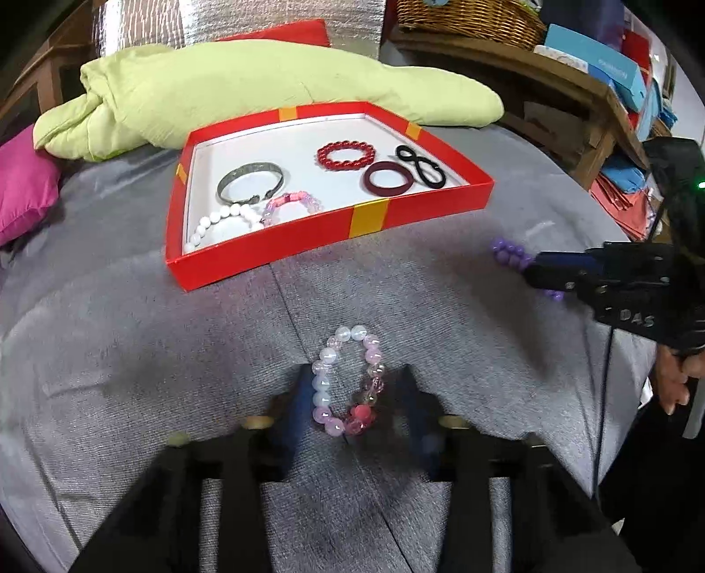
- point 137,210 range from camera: 0.211 m
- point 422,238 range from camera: 0.191 m
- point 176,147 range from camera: 0.277 m
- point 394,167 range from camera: 0.236 m
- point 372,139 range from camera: 0.289 m
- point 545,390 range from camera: 0.125 m
